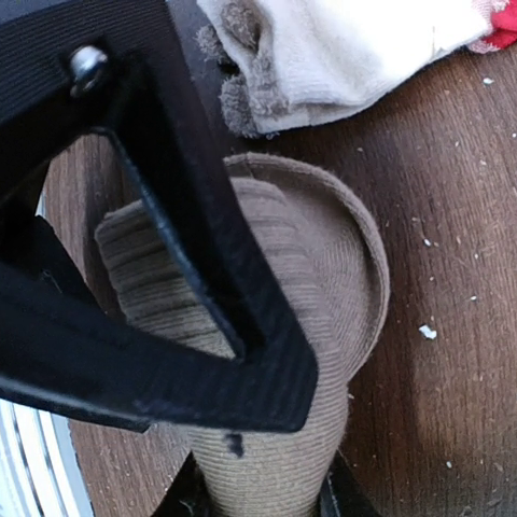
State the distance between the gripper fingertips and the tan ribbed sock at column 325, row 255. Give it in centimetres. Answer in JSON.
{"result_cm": 5.7}
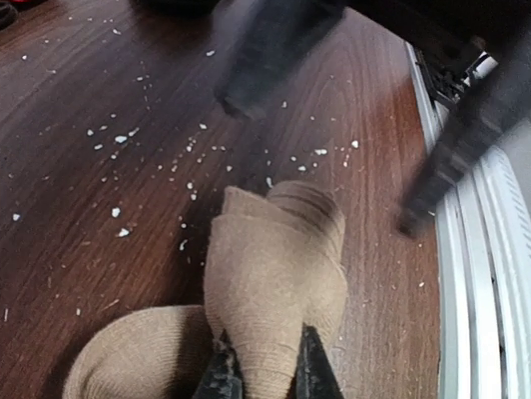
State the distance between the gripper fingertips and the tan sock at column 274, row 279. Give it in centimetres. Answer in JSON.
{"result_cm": 2.2}
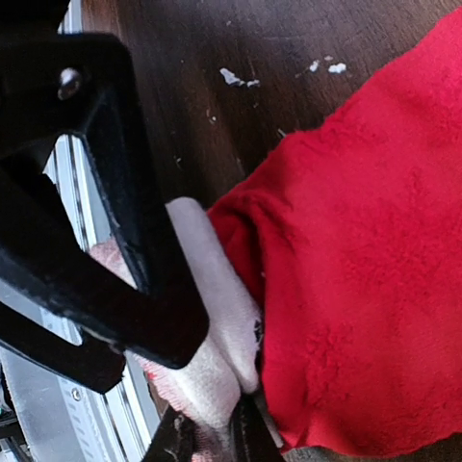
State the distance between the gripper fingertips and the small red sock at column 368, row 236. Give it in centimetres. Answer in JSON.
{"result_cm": 6.8}
